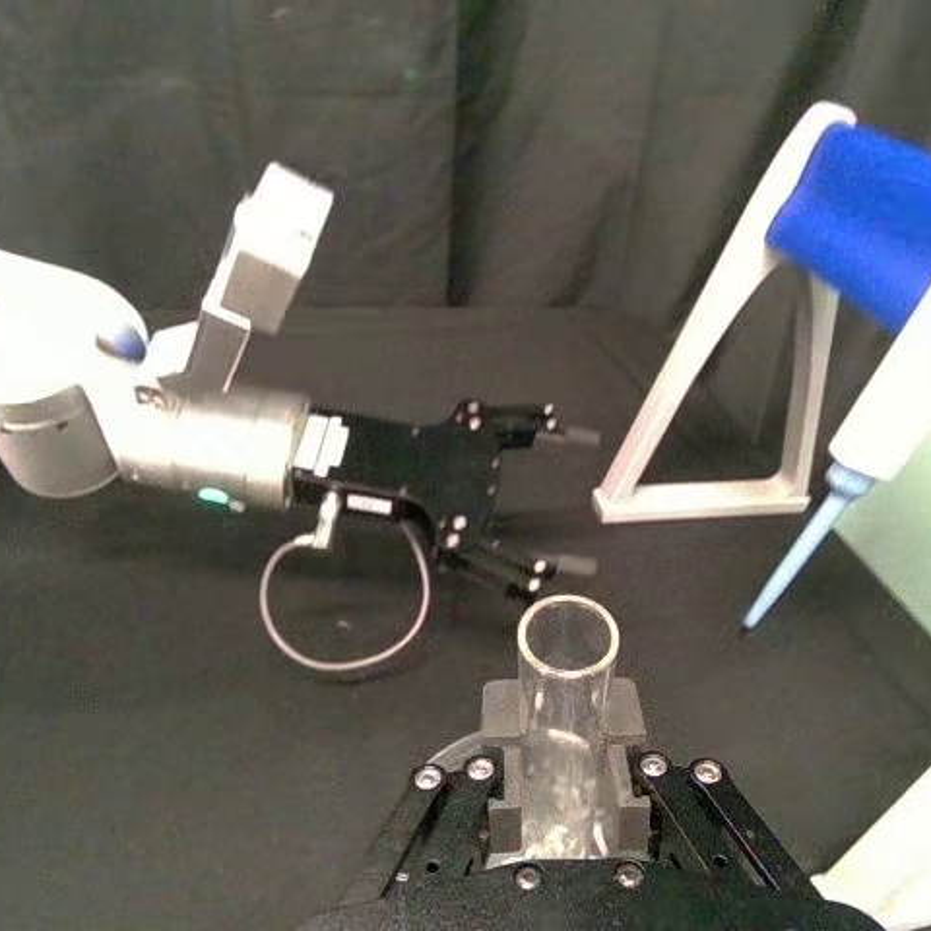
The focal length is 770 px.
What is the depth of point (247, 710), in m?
0.384
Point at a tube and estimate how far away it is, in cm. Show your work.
Location: (577, 794)
Edge pixels: (522, 727), (606, 727)
Apparent span = 606 - 522 = 84 px
True span ~ 1.5 cm
Depth = focal length * true span / apparent span = 770 * 1.5 / 84 = 13.8 cm
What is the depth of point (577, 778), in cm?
14.3
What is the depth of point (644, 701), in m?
0.423
